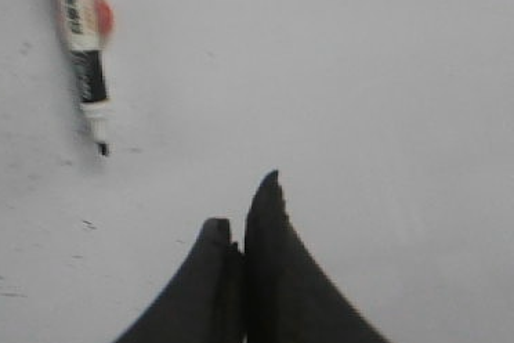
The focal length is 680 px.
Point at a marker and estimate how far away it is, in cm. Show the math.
Location: (84, 11)
Edge pixels: (59, 24), (110, 14)
Size in pixels = sqrt((110 - 59)**2 + (24 - 14)**2) = 52 px
Real size ~ 2.8 cm
Depth = focal length * real size / size in pixels = 680 * 2.8 / 52 = 36.6 cm
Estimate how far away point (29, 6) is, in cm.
36.5
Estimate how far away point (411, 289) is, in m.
0.441
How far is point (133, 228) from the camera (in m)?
0.404
